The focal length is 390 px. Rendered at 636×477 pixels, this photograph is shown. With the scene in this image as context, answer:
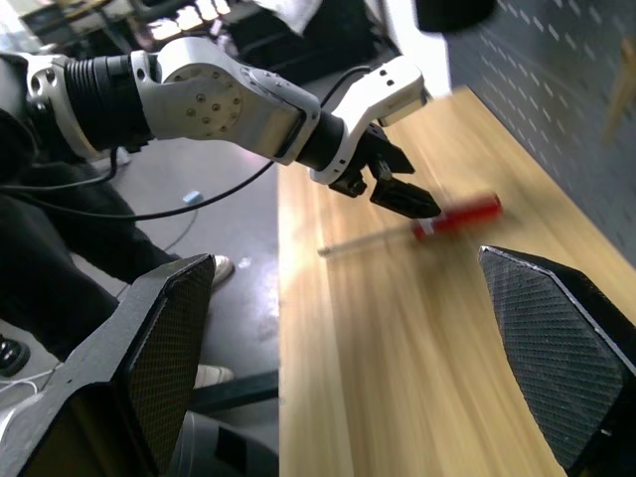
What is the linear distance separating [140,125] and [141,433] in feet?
0.800

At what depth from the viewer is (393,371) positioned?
301mm

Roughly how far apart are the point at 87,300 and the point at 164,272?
876mm

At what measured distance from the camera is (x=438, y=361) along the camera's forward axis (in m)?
0.293

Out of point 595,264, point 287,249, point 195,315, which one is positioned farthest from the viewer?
point 287,249

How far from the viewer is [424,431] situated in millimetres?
263

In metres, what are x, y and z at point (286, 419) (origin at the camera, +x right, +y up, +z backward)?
(-0.020, -0.143, -0.303)

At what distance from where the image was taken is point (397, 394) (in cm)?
28.7

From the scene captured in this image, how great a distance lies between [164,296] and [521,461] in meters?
0.255

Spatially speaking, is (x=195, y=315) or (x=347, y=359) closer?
(x=195, y=315)

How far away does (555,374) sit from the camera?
0.239ft

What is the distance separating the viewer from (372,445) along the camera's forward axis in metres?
0.269

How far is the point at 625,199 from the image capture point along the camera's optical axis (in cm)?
27.7

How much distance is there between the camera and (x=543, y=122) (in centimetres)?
36.5

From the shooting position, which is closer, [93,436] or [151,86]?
[93,436]

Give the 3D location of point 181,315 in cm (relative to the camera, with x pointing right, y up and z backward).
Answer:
(-2.6, -1.6, -7.8)

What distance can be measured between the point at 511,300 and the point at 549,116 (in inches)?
13.15

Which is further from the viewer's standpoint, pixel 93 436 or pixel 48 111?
pixel 48 111

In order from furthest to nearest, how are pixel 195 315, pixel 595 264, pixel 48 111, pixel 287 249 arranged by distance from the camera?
pixel 287 249, pixel 595 264, pixel 48 111, pixel 195 315

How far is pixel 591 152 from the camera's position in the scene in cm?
30.2

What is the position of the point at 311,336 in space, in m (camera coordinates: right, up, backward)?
(-0.001, -0.089, -0.349)

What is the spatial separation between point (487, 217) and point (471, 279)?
7.7 cm

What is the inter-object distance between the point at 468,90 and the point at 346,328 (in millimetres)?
404
